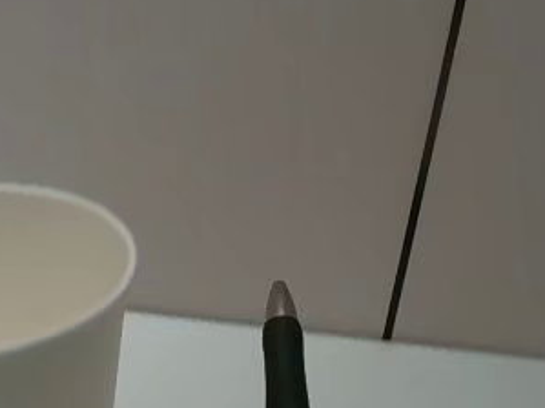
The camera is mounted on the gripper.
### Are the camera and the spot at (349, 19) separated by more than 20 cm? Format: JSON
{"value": true}

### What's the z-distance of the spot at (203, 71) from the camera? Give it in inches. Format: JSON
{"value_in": 12.4}

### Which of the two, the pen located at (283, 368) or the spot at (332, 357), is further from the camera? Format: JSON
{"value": "spot at (332, 357)"}

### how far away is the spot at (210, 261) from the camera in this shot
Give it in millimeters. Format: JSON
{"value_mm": 358}

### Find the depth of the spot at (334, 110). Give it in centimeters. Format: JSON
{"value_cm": 31.8}

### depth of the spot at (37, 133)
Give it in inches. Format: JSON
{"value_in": 13.1}

